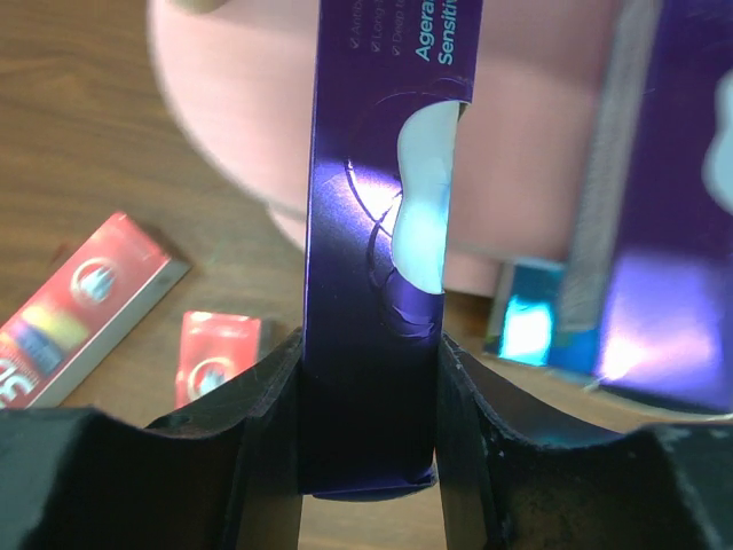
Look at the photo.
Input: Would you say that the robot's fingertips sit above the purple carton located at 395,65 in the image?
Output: No.
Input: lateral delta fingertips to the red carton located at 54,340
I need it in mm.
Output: Left 228 mm.
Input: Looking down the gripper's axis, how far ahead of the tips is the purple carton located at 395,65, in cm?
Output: 3.3 cm.
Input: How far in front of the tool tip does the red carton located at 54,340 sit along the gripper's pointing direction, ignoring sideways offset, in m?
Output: 0.088 m.
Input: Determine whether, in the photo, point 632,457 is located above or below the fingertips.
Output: Below.
